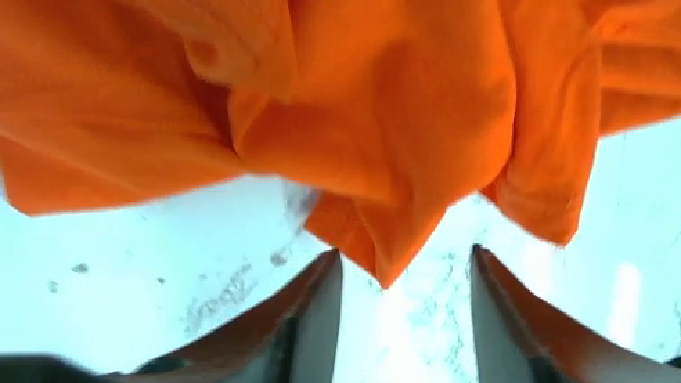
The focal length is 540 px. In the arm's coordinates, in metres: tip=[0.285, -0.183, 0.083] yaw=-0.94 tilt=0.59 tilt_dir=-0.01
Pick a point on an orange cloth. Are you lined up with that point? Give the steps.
Orange cloth: pixel (396, 35)
Where the gripper would land: (357, 199)
Error right in the picture ≈ 0.014 m
Error up in the picture ≈ 0.054 m
Picture right, in the arm's axes = (cos(yaw), sin(yaw)) = (cos(-0.94), sin(-0.94)) = (0.590, -0.808)
Picture up, in the arm's axes = (-sin(yaw), cos(yaw)) = (0.808, 0.590)
Move = error right × picture right + error up × picture up = 0.014 × (0.590, -0.808) + 0.054 × (0.808, 0.590) = (0.052, 0.021) m
New position = tip + move = (0.285, -0.183) + (0.052, 0.021) = (0.337, -0.162) m
Length of the move = √(0.052² + 0.021²) = 0.056 m
Lined up (within 0.02 m)? 0.056 ≥ 0.02, so no
